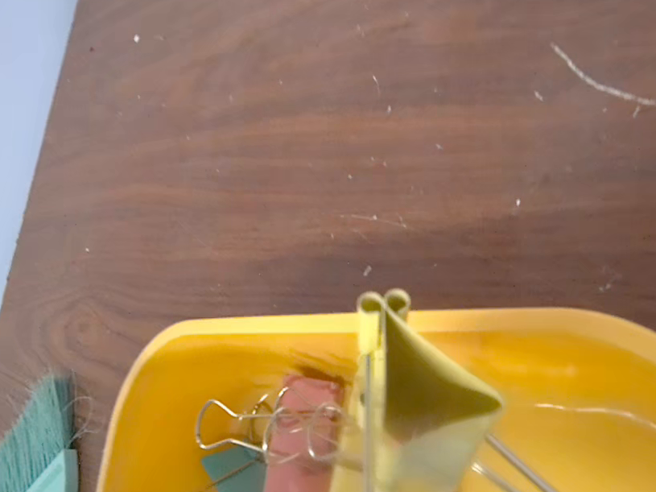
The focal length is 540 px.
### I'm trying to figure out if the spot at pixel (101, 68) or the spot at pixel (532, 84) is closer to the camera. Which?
The spot at pixel (532, 84) is the nearer one.

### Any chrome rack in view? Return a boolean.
False

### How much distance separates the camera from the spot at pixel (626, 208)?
19.4 cm.

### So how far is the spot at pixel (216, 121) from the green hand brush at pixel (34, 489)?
Around 28.6 cm.

